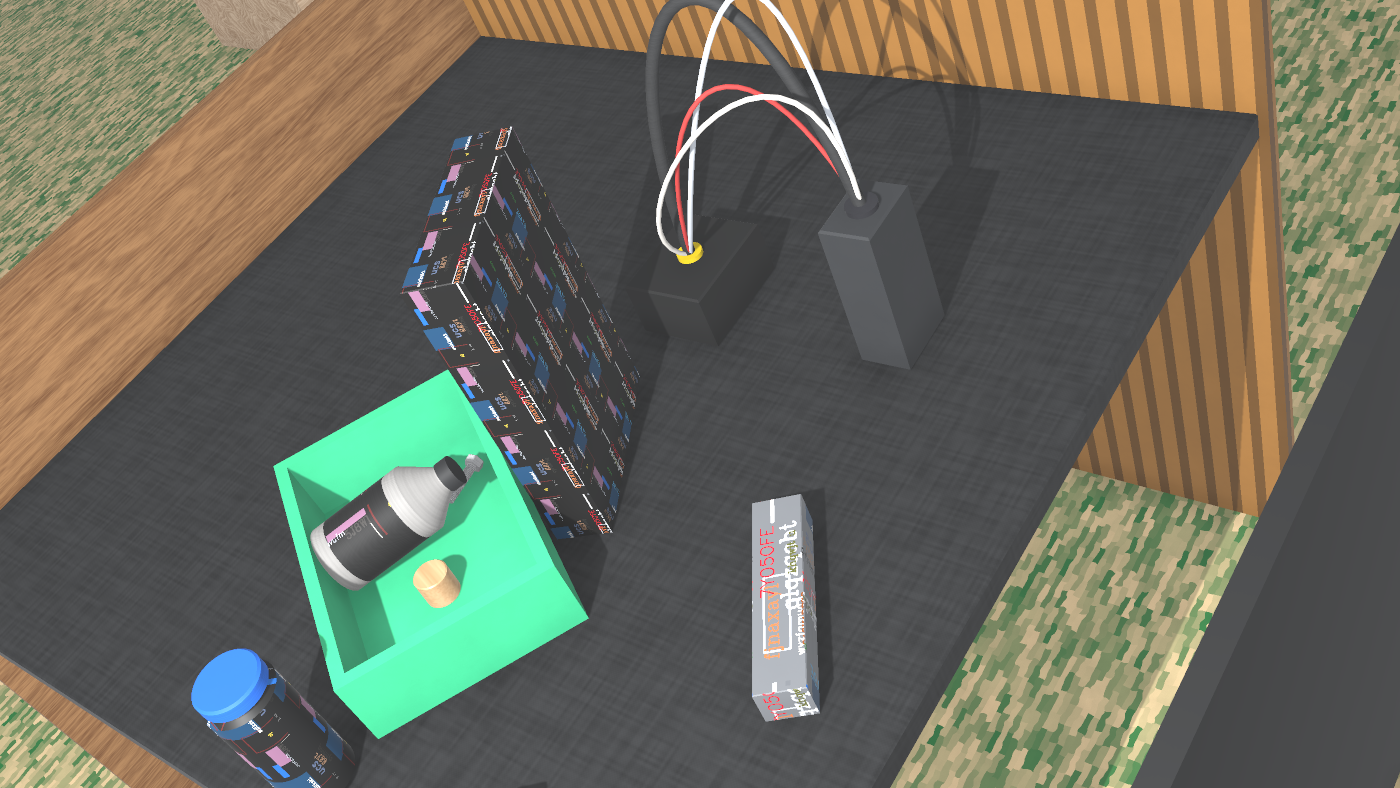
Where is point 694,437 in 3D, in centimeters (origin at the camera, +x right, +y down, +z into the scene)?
(-0.5, 4.0, 130.1)

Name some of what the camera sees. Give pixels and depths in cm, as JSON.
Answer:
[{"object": "jar", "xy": [270, 723], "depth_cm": 107.3}]

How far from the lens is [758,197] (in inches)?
59.74

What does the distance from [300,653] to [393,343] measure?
1.308 ft

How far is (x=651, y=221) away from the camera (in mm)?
1550

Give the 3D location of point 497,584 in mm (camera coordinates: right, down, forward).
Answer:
(-178, 168, 1252)

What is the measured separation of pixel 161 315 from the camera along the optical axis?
5.515ft

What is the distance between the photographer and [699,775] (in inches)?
41.62

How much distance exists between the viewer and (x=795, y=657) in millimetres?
1056

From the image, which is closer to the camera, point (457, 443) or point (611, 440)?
point (611, 440)

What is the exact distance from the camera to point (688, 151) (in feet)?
5.311

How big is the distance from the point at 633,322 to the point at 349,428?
30.0 centimetres

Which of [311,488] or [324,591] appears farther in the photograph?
[311,488]

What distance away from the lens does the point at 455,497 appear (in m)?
1.336

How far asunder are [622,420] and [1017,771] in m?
0.711

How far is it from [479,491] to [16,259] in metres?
2.515

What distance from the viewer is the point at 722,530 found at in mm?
1214

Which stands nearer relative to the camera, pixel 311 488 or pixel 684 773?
pixel 684 773
